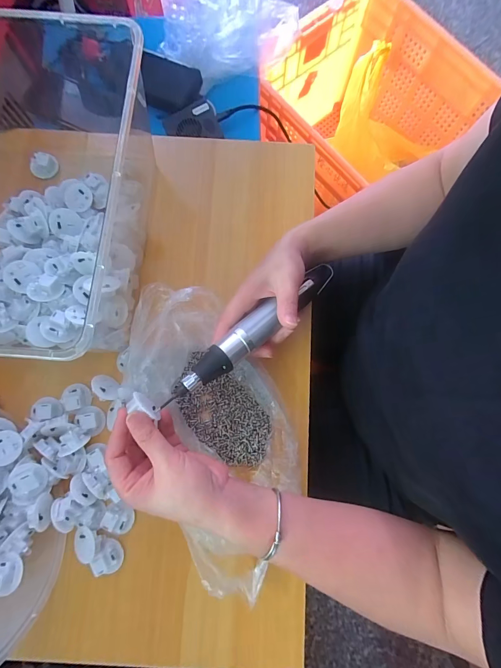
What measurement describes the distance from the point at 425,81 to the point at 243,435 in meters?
1.153

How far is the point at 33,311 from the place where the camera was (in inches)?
13.25

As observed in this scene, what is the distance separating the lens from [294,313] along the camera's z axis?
30.2 centimetres

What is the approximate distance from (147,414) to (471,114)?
3.806 ft

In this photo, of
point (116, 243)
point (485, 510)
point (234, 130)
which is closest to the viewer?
point (485, 510)

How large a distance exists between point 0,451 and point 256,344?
0.278m

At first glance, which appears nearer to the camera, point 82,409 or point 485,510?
point 485,510

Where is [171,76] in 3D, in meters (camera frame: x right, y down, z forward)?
(-0.134, -0.435, 0.547)

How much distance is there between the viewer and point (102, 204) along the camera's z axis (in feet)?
1.314

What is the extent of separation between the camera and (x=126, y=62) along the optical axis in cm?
52.4

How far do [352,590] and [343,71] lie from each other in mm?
1320

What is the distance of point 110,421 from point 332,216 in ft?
1.087

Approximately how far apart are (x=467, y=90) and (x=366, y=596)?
118.3 cm

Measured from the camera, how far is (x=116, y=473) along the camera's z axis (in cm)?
27.1

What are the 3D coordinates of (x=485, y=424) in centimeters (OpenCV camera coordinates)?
(13.8, 5.3, 19.0)

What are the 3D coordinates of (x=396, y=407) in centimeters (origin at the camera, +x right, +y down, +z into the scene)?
(11.7, 5.9, 26.1)

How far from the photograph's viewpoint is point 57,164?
434 millimetres

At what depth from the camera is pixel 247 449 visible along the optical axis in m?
0.350

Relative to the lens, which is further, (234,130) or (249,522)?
(234,130)

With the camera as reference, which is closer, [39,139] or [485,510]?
[485,510]

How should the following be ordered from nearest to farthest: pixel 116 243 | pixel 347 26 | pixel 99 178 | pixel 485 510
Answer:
pixel 485 510
pixel 116 243
pixel 99 178
pixel 347 26

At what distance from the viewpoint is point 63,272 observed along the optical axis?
334 millimetres

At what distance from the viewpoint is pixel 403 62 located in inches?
37.54
